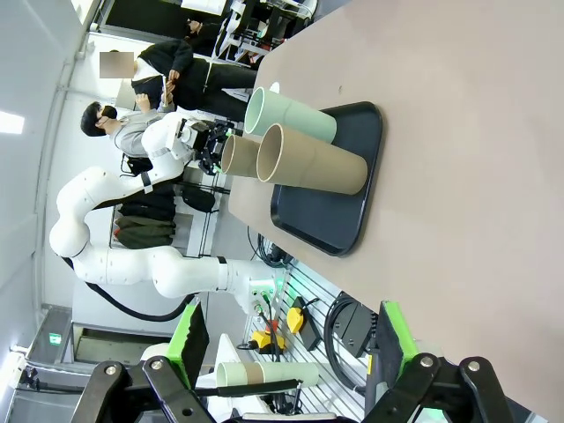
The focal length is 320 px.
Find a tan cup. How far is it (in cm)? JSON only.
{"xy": [294, 159], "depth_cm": 42.3}
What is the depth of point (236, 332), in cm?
324.7
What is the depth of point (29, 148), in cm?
264.6
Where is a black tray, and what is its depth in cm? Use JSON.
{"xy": [326, 219], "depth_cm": 57.9}
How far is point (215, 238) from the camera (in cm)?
441.4
